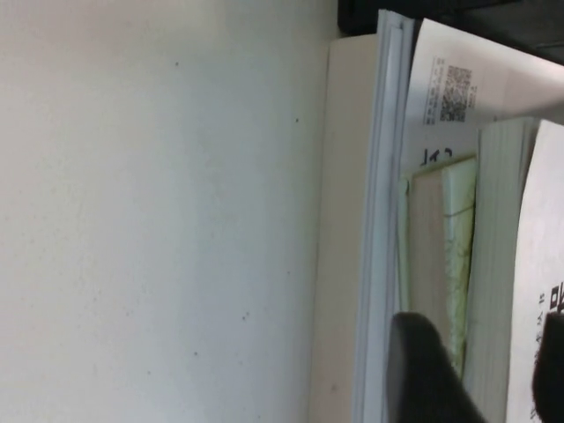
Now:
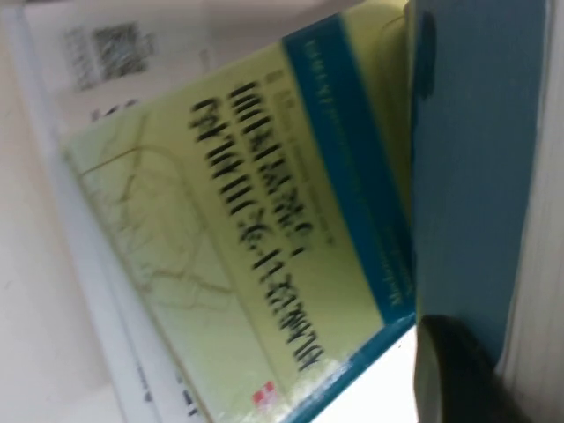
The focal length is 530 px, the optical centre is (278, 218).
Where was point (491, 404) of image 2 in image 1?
on the gripper
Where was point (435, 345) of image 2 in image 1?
on the gripper
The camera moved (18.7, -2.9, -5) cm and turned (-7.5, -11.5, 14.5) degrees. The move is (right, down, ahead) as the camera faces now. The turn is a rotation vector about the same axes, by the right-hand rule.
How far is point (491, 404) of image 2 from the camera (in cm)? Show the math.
In image 1: it moves with the camera, so can't triangulate
Depth by eye ≈ 7.8 cm
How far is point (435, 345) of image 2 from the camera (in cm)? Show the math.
In image 1: it moves with the camera, so can't triangulate
Depth by eye ≈ 9.8 cm
